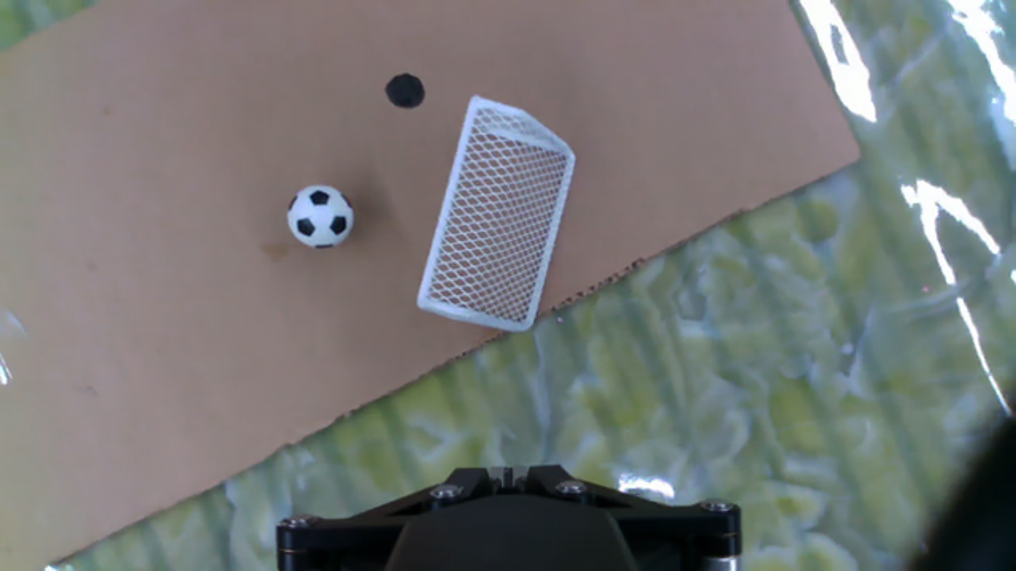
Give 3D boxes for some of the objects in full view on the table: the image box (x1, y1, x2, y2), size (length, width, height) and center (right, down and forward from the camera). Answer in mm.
- white toy soccer goal: [418, 97, 575, 331]; [114, 61, 71]; [-2, -34, 402] mm

